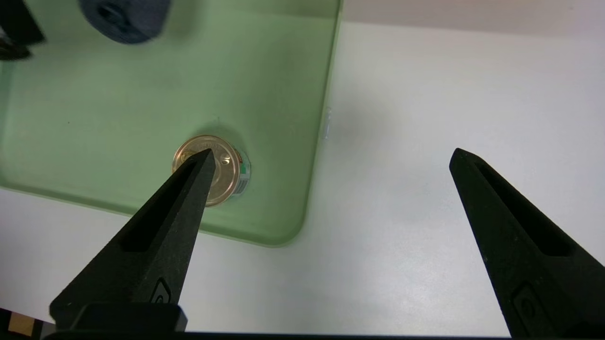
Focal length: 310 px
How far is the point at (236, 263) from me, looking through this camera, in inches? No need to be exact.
12
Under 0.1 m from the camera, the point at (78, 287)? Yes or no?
Yes
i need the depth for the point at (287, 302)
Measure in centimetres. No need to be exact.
30
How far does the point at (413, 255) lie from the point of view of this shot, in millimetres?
278
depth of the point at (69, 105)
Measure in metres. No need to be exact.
0.35
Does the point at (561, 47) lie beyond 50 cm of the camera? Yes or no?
No
